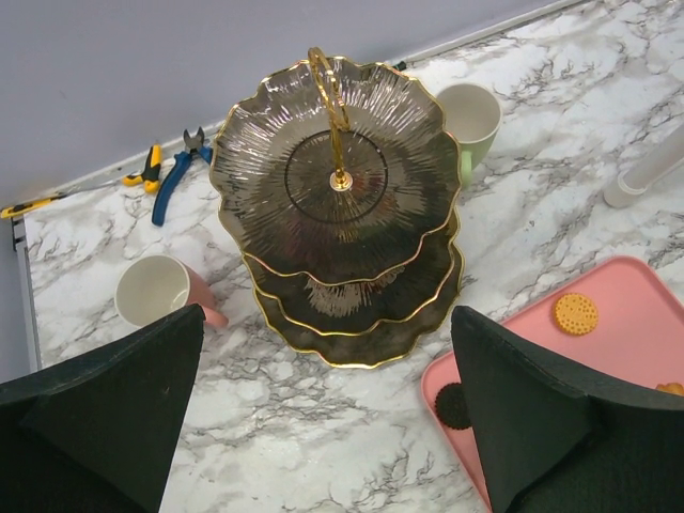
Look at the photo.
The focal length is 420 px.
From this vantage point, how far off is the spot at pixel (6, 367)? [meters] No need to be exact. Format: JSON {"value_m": 0.53}
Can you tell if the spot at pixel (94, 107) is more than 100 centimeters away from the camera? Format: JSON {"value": false}
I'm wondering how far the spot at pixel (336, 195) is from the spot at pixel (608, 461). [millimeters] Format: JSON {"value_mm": 257}
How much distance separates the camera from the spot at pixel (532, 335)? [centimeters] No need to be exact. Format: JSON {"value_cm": 48}
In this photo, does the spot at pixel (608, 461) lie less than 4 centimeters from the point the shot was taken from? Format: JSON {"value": false}
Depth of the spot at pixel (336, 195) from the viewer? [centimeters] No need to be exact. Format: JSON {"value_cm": 30}
